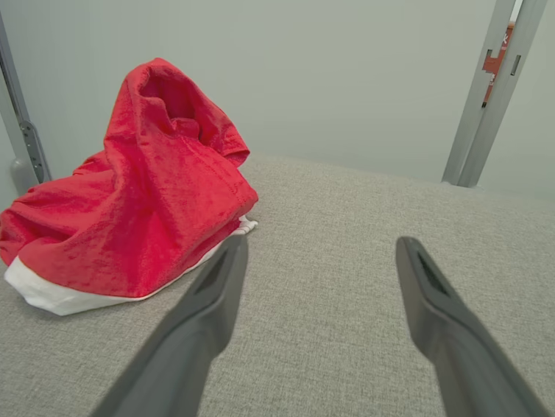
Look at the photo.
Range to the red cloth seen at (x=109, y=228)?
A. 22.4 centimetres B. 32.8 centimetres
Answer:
A. 22.4 centimetres
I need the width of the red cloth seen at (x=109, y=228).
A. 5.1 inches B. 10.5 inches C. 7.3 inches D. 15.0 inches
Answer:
C. 7.3 inches
